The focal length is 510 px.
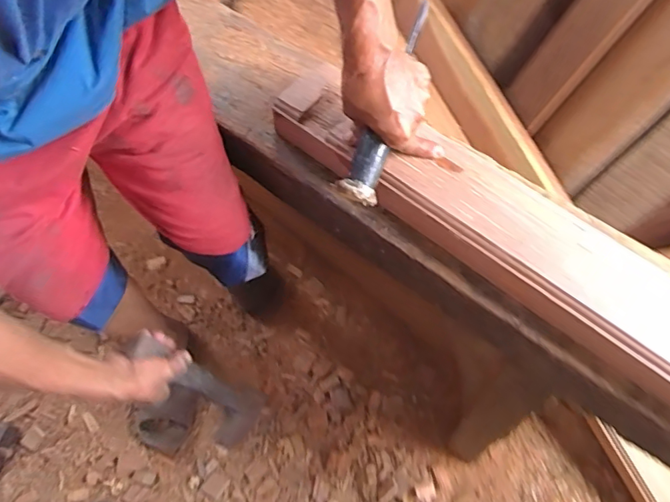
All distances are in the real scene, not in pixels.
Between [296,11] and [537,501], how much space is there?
110.1 cm

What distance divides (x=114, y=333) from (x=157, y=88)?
512 millimetres

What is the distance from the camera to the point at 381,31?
47.4cm

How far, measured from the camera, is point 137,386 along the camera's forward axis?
64.1cm

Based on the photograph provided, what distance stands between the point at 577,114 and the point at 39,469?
49.69 inches

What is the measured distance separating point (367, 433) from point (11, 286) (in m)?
0.689

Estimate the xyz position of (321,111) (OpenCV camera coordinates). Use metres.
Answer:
(-0.016, -0.172, 0.633)

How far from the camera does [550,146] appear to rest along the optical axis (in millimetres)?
973

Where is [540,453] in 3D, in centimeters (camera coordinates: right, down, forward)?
(38.8, 38.2, 96.1)

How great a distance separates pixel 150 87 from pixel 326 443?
0.773m

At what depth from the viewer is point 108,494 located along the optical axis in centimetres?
101.6

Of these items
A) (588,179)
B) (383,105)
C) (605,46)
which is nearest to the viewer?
(383,105)

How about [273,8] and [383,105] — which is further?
[273,8]

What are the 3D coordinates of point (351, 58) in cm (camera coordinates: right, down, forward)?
(1.6, -18.1, 48.3)

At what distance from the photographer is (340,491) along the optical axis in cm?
101.7

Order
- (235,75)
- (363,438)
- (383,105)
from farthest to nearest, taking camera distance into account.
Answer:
(363,438) → (235,75) → (383,105)

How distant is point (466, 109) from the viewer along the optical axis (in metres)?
1.033

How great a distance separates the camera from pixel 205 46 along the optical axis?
74.2cm

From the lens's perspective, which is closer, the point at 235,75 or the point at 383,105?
the point at 383,105

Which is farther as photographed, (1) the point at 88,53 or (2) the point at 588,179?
(2) the point at 588,179

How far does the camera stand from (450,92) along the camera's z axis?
3.408ft

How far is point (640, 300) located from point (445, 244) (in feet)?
0.671

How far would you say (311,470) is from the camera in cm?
104.3
